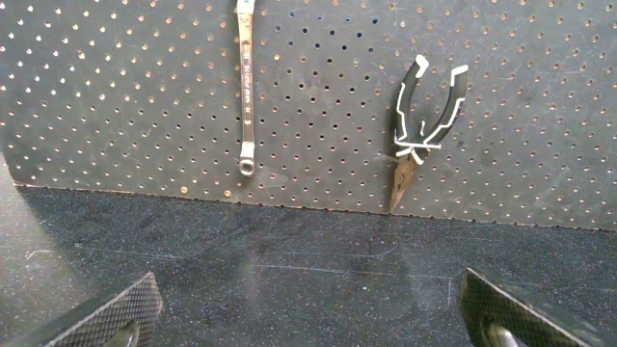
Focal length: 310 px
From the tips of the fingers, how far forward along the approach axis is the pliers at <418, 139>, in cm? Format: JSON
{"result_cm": 25.2}
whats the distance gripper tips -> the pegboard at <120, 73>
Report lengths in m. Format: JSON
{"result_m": 0.318}
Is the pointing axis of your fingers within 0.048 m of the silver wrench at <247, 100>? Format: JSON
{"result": false}
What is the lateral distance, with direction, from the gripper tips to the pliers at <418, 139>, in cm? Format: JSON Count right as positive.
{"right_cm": 10.9}
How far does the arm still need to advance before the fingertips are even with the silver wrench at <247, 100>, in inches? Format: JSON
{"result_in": 9.5}
